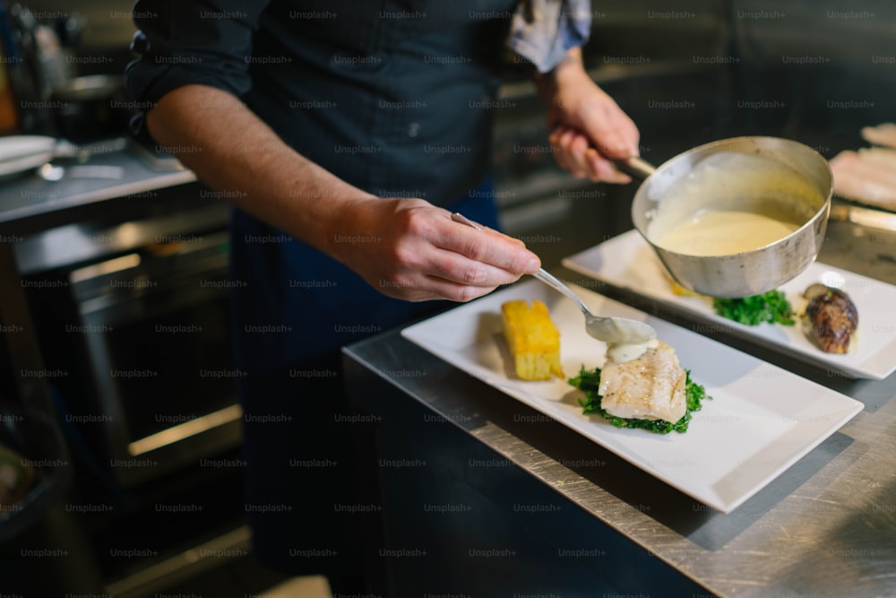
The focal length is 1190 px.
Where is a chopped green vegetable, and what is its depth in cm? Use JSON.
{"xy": [651, 425], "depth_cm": 87.3}
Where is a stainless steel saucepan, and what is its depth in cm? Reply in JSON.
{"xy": [735, 196], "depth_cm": 106.4}
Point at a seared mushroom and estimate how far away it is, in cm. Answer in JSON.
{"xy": [830, 318], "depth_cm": 95.3}
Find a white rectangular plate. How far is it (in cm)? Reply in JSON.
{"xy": [717, 431], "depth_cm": 87.2}
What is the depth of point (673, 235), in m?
1.051
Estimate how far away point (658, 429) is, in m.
0.871
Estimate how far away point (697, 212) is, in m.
1.069
